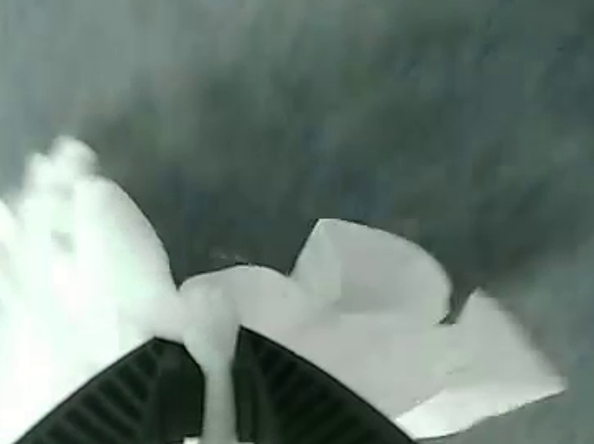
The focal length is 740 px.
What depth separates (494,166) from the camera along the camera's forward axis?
265mm

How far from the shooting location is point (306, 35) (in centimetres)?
28.7

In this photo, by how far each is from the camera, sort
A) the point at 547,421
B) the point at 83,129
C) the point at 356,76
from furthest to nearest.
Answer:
the point at 83,129
the point at 356,76
the point at 547,421

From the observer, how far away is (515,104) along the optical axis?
0.868 feet

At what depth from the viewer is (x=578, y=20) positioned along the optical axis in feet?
0.853

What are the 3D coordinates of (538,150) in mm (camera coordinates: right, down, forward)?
(83, -25, 261)

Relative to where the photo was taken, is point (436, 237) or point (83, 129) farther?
point (83, 129)

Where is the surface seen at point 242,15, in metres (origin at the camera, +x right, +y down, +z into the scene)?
(-0.022, -0.083, 0.296)

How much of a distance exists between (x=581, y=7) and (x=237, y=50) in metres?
0.126

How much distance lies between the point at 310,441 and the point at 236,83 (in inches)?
8.42

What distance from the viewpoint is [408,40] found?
10.81 inches

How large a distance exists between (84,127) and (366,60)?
4.96 inches

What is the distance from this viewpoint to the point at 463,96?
0.269 metres

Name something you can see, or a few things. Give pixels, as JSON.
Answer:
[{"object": "crumpled white cloth shirt", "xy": [33, 301]}]

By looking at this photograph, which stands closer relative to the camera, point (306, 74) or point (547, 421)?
point (547, 421)

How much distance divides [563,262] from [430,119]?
6.7 centimetres

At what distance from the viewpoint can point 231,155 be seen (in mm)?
297

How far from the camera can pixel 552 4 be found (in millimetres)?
263
